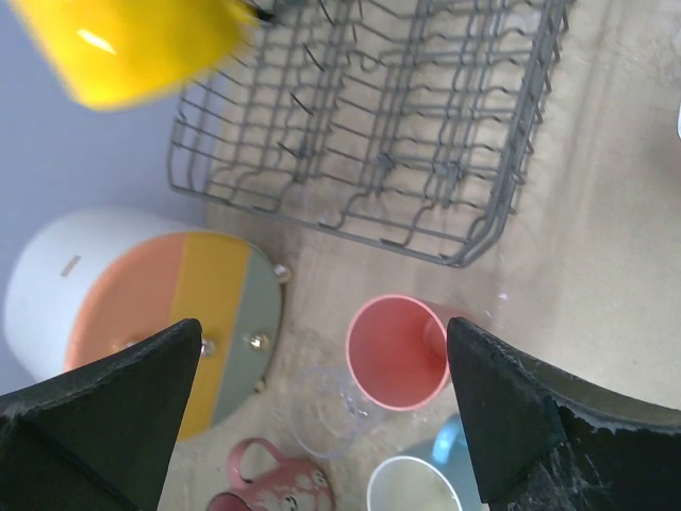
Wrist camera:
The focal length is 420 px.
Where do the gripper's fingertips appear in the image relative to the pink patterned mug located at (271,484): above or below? above
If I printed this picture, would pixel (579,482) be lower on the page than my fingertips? yes
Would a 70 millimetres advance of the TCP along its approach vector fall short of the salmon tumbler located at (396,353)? yes
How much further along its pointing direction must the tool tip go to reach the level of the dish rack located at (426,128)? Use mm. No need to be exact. 328 millimetres
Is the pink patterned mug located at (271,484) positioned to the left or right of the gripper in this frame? left
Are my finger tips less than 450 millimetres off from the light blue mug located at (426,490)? yes
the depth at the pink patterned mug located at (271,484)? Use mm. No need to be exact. 432 millimetres
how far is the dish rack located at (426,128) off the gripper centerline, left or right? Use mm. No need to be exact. 98 millimetres to the right
